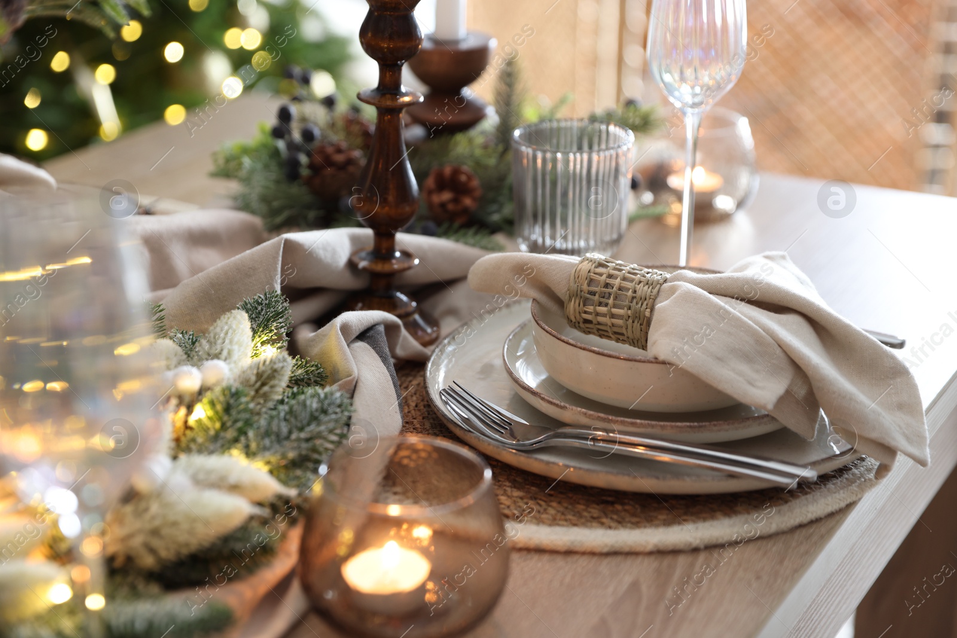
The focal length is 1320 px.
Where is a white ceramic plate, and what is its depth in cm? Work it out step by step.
Pixel: (578, 466)
Opposite edges: (425, 370), (854, 458)
Size in pixels = √((854 - 425)² + (458 - 370)²) = 438 px
Physical size ≈ 27.8 cm
Distance = focal length × physical size / size in pixels = 1320 × 27.8 / 438 = 83.8 cm
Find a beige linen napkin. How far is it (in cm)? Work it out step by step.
Pixel: (760, 344)
Opposite edges: (488, 256), (921, 409)
Size in pixels = √((921 - 488)² + (409 - 256)²) = 459 px
Physical size ≈ 28.3 cm
Distance = focal length × physical size / size in pixels = 1320 × 28.3 / 459 = 81.4 cm
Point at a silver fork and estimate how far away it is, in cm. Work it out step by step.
Pixel: (615, 441)
Opposite edges: (446, 403), (813, 478)
Size in pixels = √((813 - 446)² + (478 - 403)²) = 375 px
Physical size ≈ 23.1 cm
Distance = focal length × physical size / size in pixels = 1320 × 23.1 / 375 = 81.3 cm
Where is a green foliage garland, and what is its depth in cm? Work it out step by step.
Pixel: (423, 159)
Opposite edges: (216, 174), (657, 124)
Size in pixels = √((657 - 216)² + (174 - 124)²) = 444 px
Physical size ≈ 43.7 cm
Distance = focal length × physical size / size in pixels = 1320 × 43.7 / 444 = 129.9 cm
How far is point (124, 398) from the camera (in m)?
0.630
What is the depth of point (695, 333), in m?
0.802
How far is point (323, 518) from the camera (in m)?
0.688
